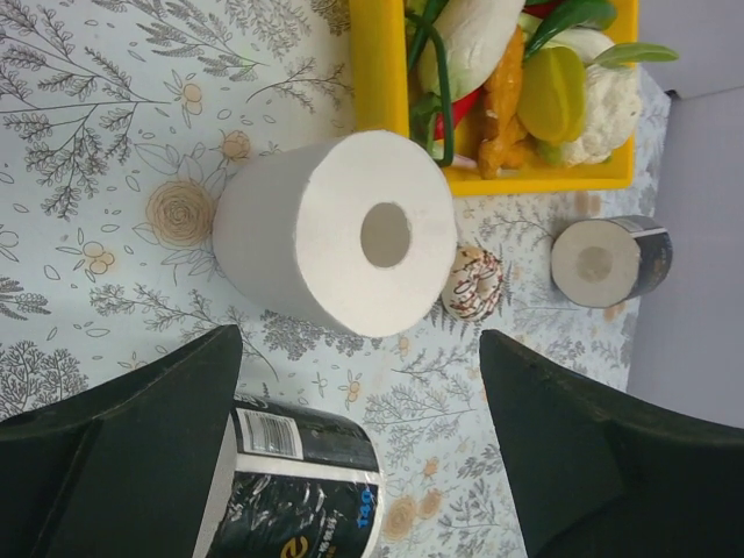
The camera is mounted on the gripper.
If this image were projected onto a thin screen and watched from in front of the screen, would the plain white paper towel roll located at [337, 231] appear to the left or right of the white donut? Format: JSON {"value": "left"}
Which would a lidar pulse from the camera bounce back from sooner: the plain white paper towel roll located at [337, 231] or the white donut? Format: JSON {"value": "the plain white paper towel roll"}
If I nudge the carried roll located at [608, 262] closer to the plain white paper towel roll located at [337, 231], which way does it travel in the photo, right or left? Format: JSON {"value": "left"}
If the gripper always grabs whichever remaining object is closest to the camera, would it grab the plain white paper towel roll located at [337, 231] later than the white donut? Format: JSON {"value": "no"}
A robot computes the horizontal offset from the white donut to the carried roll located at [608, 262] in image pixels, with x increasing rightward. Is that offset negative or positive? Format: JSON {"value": "positive"}
